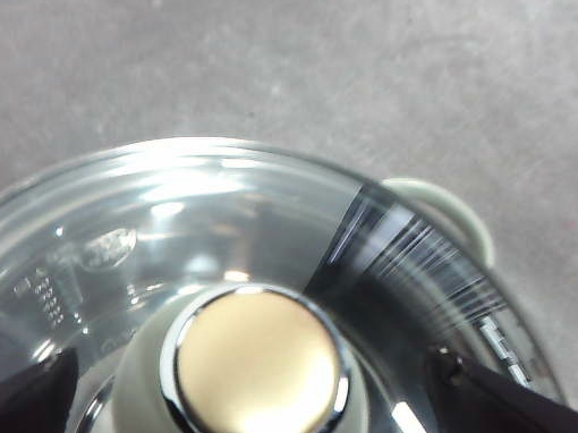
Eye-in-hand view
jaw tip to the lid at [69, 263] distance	11.1 centimetres
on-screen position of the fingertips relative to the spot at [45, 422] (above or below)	above
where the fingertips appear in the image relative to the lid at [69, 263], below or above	below
